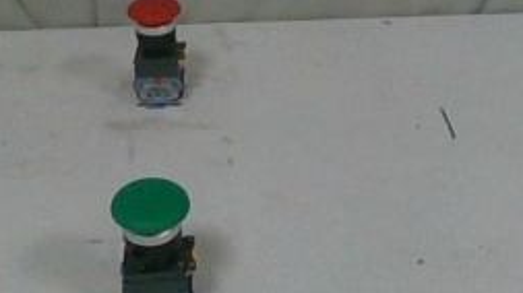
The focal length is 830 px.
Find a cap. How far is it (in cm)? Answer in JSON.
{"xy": [149, 207], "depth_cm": 39.1}
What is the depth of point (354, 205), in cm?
51.0
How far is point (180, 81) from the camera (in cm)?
60.3
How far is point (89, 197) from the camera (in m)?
0.525
